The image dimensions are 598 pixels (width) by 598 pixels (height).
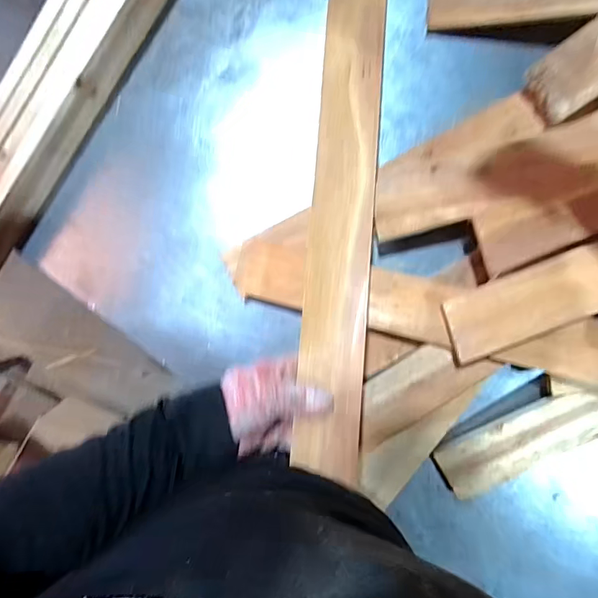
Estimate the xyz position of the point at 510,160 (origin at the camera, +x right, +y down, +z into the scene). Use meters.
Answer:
(0.204, -0.133, 0.419)

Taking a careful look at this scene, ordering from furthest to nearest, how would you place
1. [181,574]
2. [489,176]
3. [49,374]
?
[49,374] > [489,176] > [181,574]

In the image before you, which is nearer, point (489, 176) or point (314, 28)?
point (489, 176)

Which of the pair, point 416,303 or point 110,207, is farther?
point 110,207

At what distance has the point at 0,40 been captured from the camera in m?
0.511

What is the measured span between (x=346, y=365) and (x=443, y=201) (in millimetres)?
184

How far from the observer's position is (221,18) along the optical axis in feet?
1.578

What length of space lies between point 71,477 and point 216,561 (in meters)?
0.198

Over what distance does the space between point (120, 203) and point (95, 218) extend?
0.110ft

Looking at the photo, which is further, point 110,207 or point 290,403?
point 110,207

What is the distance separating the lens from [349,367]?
39.7 centimetres

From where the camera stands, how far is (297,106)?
480 millimetres

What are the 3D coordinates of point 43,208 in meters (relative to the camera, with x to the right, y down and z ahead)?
(-0.290, -0.103, 0.514)

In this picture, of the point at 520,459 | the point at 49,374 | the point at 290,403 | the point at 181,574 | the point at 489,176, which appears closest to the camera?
the point at 181,574

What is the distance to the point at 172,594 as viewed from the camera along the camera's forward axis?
0.518 ft

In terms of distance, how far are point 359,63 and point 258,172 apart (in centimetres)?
15.1

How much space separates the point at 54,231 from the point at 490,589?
648 mm

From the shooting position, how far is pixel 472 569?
0.492 m

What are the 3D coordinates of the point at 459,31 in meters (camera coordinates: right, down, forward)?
(0.170, -0.282, 0.461)

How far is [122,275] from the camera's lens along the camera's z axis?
0.517 metres

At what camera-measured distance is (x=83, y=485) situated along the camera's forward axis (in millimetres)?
319

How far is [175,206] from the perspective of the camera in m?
0.505

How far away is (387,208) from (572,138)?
181 millimetres
